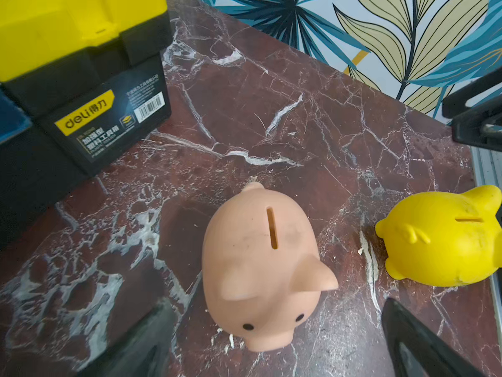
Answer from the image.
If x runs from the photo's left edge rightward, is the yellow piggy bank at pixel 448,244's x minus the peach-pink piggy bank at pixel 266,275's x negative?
no

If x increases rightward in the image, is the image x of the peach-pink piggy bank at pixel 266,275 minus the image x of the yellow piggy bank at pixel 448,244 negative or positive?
negative

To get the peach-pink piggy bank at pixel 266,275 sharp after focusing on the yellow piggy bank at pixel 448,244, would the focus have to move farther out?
no

